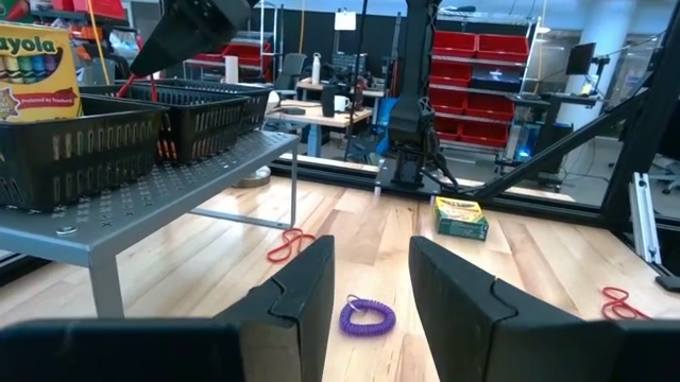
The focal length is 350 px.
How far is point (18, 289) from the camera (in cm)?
33.2
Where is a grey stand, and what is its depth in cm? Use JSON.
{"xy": [79, 235], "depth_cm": 17.6}
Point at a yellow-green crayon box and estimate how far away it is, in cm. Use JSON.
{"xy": [38, 84], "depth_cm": 22.7}
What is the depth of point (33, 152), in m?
0.18
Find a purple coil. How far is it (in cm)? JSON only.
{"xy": [355, 329], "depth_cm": 31.6}
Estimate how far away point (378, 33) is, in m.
3.75
